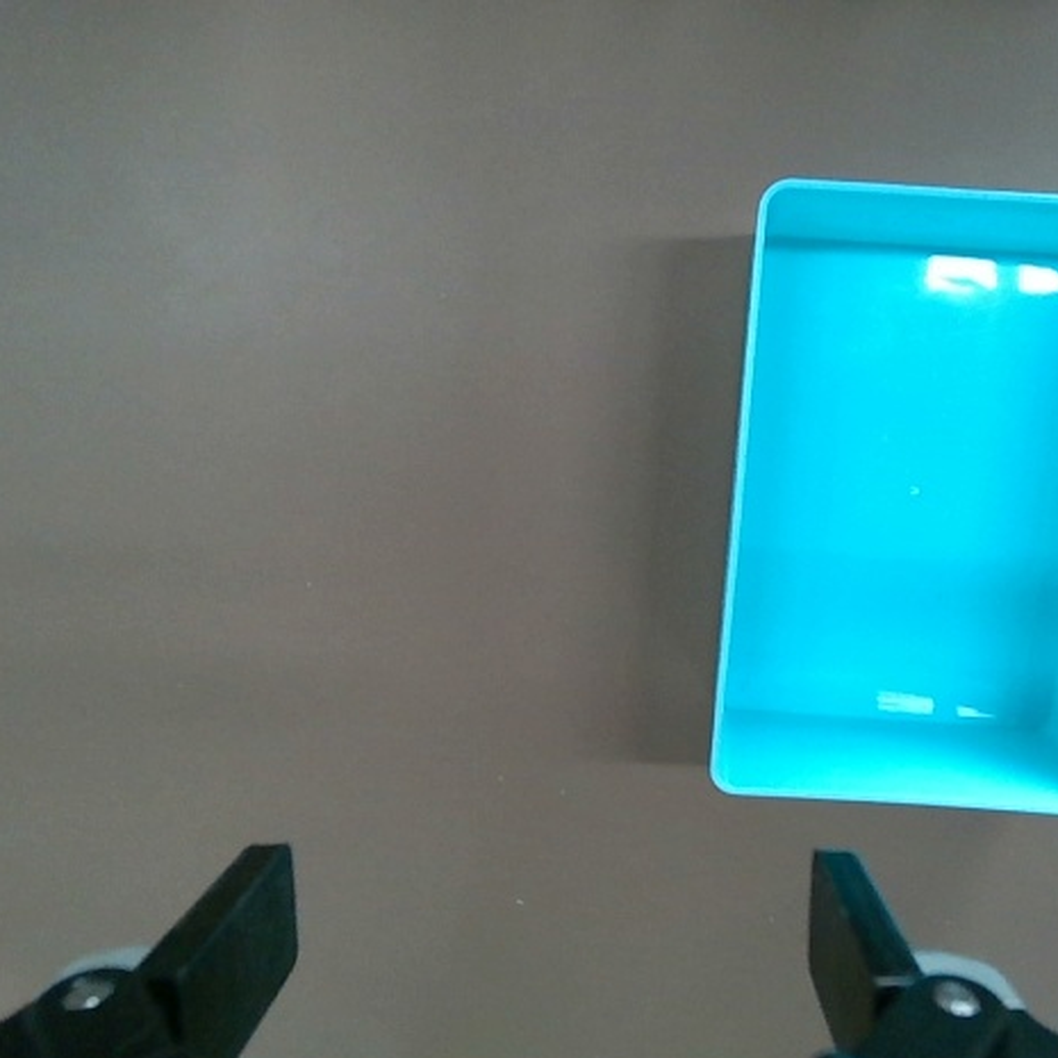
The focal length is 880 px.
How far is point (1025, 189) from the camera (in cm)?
51.1
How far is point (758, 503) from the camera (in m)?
0.55
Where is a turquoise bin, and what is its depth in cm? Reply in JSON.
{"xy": [974, 513], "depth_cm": 55.0}
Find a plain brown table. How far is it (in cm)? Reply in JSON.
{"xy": [296, 456], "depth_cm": 55.7}
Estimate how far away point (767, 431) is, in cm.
54.5
